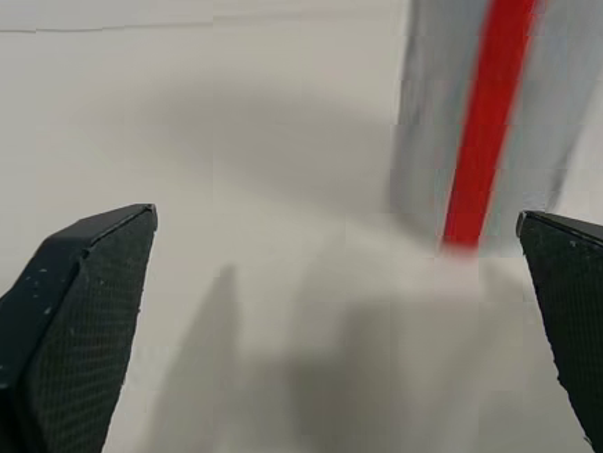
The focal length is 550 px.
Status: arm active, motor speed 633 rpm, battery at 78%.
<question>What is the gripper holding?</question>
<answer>The gripper isn't holding anything; its jaws are open and empty.</answer>
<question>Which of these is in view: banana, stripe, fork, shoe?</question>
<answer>Stripe</answer>
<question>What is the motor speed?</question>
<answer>The motor speed is 633 rpm.</answer>
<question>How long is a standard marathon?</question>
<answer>A standard marathon is about 42.2 kilometres long.</answer>
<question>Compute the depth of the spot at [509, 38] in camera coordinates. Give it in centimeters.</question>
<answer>12.2</answer>
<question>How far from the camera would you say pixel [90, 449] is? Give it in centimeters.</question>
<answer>7.4</answer>
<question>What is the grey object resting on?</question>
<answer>On a pale, off-white surface.</answer>
